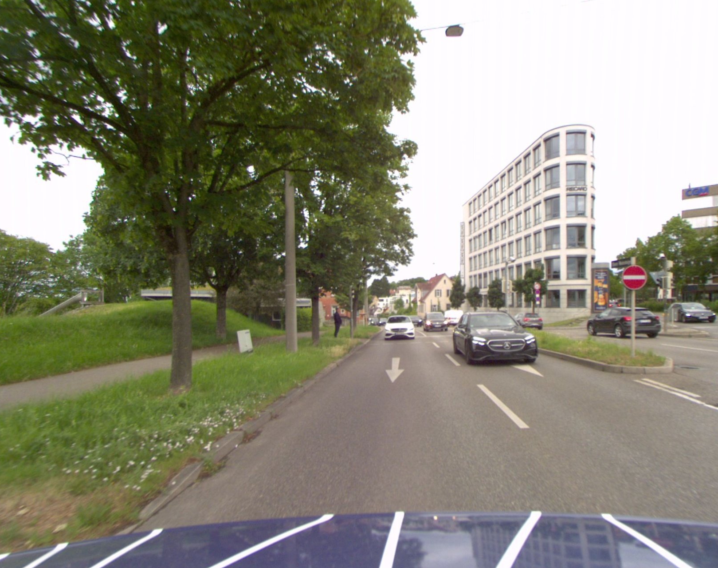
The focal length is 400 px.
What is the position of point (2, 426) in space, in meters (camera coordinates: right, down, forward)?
(-4.52, 1.85, 5.60)

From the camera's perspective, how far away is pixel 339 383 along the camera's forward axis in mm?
9509

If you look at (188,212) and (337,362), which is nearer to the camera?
(188,212)

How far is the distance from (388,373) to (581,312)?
38718 mm

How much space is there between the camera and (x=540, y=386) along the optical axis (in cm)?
814

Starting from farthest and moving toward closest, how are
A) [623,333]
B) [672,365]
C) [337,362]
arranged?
1. [623,333]
2. [337,362]
3. [672,365]

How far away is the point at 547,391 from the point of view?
7.55 metres

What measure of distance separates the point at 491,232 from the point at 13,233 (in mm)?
65377

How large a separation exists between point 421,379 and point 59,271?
6056 centimetres

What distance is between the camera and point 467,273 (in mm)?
76135

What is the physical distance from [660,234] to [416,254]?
6104 cm

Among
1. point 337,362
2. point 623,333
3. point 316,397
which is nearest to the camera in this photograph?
point 316,397

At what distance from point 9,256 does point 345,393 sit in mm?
63538

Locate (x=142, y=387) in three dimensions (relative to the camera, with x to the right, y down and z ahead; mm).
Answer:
(-3906, 1913, 7783)

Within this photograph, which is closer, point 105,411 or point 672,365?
point 105,411

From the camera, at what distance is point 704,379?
25.8 feet

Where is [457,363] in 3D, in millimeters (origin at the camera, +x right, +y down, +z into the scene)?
(3179, 2521, 12322)

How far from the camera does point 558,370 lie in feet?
32.7

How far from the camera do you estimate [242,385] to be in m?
8.40

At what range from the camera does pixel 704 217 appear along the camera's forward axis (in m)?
64.4

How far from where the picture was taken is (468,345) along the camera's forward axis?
11.6 m

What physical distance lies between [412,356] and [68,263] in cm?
6093
